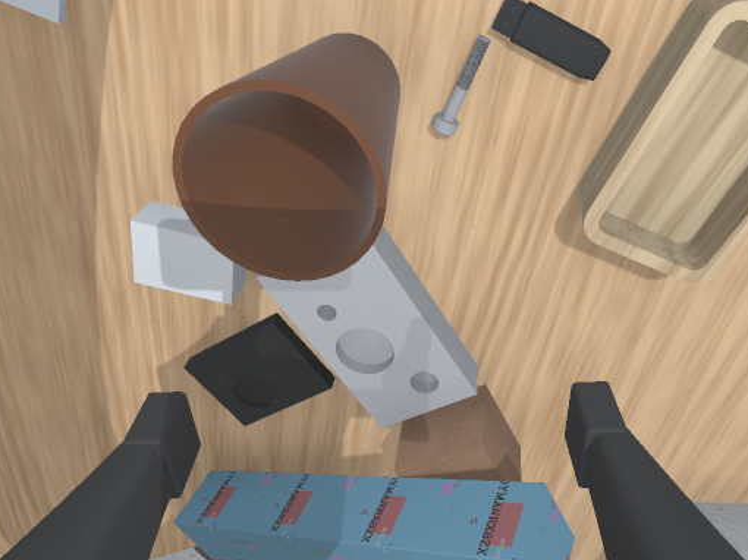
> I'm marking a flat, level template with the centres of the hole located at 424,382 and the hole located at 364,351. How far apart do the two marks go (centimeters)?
3.7 cm
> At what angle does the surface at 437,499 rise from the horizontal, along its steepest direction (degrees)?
90 degrees
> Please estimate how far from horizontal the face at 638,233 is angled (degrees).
89 degrees
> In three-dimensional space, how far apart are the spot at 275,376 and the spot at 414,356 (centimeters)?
9.2 cm
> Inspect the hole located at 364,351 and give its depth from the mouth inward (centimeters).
0.8 cm
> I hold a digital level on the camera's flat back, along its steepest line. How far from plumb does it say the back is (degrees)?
56 degrees
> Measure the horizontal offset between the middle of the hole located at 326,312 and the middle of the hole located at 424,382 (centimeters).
6.7 cm
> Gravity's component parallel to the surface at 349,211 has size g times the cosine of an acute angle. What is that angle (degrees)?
5 degrees
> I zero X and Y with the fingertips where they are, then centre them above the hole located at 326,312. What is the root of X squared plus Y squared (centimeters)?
10.9 cm
